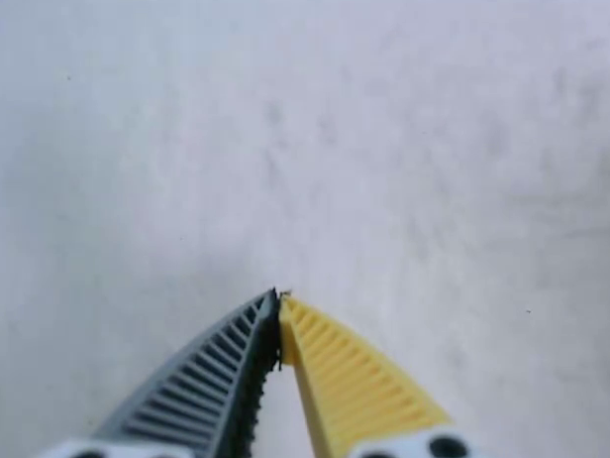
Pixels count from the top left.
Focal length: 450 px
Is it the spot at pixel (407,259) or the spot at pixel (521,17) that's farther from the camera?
The spot at pixel (521,17).
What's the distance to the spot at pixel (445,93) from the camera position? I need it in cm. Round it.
Around 18 cm.
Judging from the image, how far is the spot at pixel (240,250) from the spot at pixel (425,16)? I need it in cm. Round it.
Around 13 cm.
